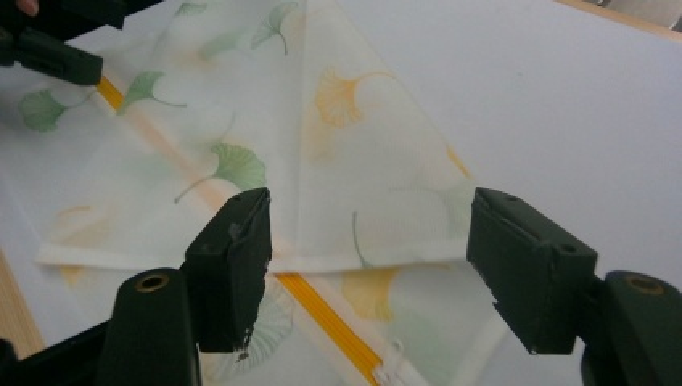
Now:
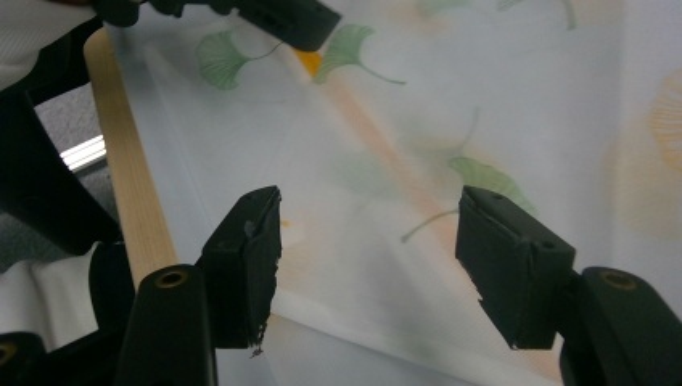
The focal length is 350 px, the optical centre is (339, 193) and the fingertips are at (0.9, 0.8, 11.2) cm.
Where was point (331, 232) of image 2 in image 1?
[126, 208]
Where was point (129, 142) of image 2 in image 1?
out of view
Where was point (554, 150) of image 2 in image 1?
[277, 129]
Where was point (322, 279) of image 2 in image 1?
[117, 237]
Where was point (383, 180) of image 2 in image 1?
[165, 168]
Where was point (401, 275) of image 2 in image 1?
[174, 224]
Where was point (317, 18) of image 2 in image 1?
[81, 61]
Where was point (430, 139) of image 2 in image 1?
[200, 137]
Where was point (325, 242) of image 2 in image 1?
[121, 214]
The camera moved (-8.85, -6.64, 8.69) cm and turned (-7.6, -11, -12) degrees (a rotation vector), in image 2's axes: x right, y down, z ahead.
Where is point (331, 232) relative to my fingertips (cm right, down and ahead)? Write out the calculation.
Match in image 1: (126, 208)
Lens distortion: small
Without the rotation = (126, 208) rotated by (7.6, 11, 12) degrees = (213, 128)
Shift in x = 213 − 331 = -118 px
Pixels from centre = 213 − 339 = -126 px
Depth = (focal length × move right − pixels from centre × move ahead) ÷ shift = (350 × (-8.85) − (-126) × 8.69) ÷ (-118) = (-3097.5 − (-1094.94)) ÷ (-118) = -2002.56 ÷ (-118) = 17.0 cm
Right of the camera = (x − centre x) × depth ÷ focal length = (331 − 339) × 17.0 ÷ 350 = -0.4 cm
Down from the camera = (y − centre y) × depth ÷ focal length = (232 − 193) × 17.0 ÷ 350 = 1.9 cm
Offset = (right, down, depth) − fingertips = (-0.4, 1.9, 17.0) − (0.9, 0.8, 11.2) = (-1.3, 1.1, 5.8) cm
Would the fingertips close on that exact spot? no
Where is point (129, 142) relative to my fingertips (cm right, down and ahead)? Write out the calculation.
Match in image 1: out of view, so can't triangulate
Depth by eye ≈ 22.5 cm
Right of the camera ≈ -13.6 cm
Down from the camera ≈ -3.4 cm
Offset = (right, down, depth) − fingertips = (-13.6, -3.4, 22.5) − (0.9, 0.8, 11.2) = (-14.5, -4.2, 11.3) cm
Would the fingertips close on that exact spot? no
